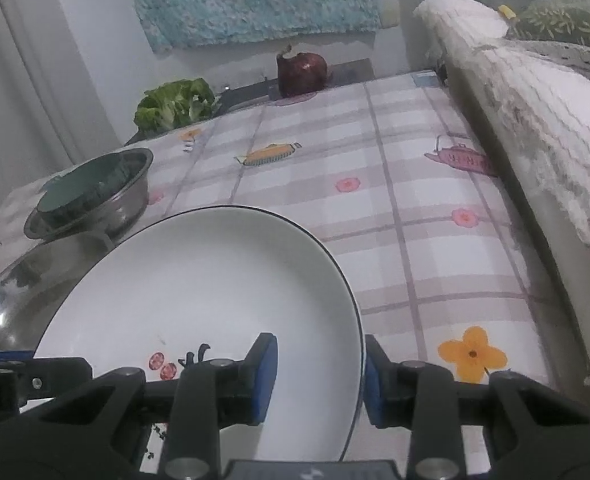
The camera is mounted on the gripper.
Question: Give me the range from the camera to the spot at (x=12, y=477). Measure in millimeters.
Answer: 45

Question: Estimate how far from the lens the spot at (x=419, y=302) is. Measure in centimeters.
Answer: 24.0

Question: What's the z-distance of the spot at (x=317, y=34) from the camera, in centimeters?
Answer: 199.7

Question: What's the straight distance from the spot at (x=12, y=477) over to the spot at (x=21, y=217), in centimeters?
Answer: 67.7

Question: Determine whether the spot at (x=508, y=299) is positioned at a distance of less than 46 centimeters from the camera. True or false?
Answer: True.

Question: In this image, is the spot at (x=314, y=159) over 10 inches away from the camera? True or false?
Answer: True.

